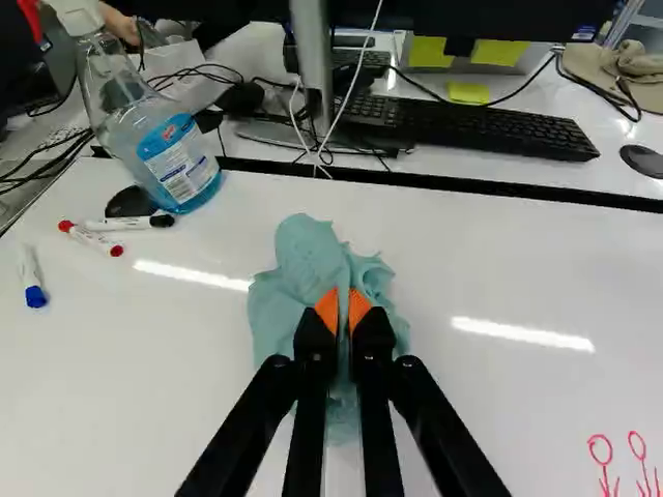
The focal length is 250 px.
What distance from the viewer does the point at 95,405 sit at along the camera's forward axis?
232mm

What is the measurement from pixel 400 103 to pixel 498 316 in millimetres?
405

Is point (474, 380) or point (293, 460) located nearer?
point (293, 460)

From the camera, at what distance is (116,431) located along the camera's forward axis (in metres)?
0.220

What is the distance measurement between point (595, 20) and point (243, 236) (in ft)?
1.908

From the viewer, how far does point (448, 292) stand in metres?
0.298

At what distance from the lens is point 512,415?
228 millimetres

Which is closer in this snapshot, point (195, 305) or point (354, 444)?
point (354, 444)

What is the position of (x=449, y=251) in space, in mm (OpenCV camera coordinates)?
(144, -9, 330)

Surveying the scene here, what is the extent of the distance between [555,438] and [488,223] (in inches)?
9.98

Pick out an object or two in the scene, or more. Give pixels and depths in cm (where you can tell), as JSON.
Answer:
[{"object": "white table", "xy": [156, 363], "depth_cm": 25.5}, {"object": "keyboard", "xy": [465, 126], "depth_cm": 41.9}, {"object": "green towel", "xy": [304, 249]}]

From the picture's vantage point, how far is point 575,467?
0.670 feet

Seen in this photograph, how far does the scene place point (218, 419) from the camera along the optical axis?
230 millimetres

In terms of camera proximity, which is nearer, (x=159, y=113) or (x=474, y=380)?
(x=474, y=380)

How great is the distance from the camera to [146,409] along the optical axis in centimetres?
23.1

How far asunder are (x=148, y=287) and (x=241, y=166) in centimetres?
24.3

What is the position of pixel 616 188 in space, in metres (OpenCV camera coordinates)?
(0.436, -0.109, 0.378)

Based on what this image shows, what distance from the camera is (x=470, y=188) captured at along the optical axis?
39.7 centimetres
